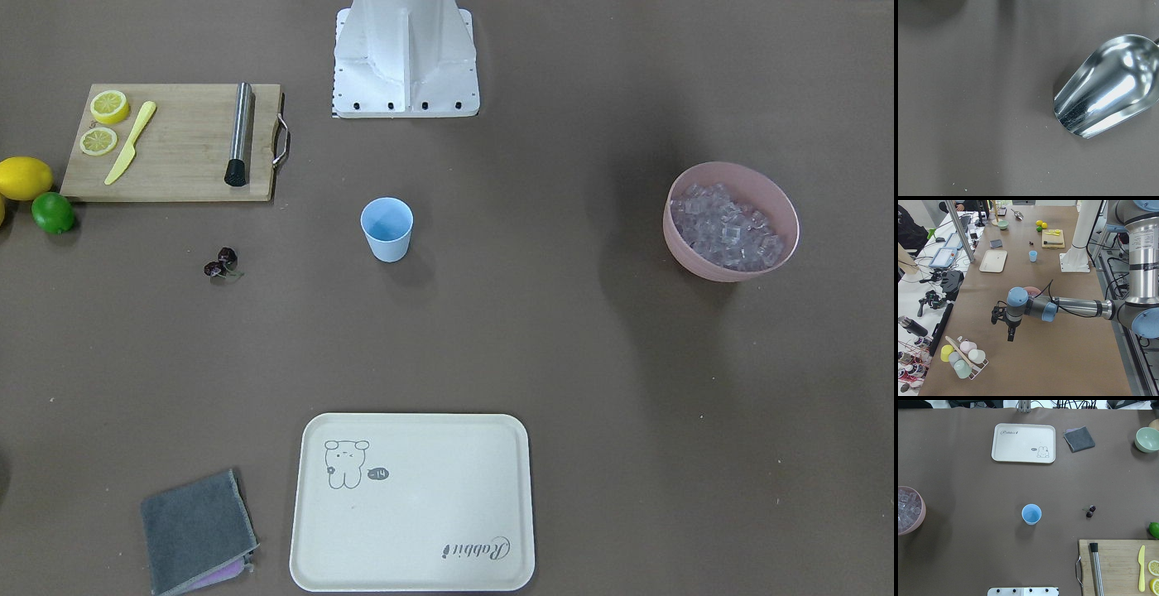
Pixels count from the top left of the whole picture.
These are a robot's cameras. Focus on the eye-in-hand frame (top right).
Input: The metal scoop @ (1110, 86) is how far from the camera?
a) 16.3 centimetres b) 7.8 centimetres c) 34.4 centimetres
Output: c
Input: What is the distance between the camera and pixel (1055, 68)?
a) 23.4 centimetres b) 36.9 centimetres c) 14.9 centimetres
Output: b
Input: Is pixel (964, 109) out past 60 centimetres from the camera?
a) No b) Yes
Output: a
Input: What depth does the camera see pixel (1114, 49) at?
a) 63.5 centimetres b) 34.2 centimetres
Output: b
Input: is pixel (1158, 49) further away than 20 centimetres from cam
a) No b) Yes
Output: b
